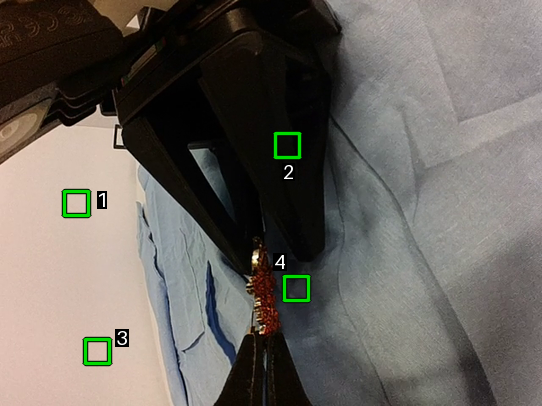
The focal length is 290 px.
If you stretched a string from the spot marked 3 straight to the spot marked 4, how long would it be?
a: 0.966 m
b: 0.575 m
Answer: b
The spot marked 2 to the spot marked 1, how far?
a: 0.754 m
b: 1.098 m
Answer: a
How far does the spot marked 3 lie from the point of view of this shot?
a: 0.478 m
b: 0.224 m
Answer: a
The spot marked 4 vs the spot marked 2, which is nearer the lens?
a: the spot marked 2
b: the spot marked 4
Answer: a
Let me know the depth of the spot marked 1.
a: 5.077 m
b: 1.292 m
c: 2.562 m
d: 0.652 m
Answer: d
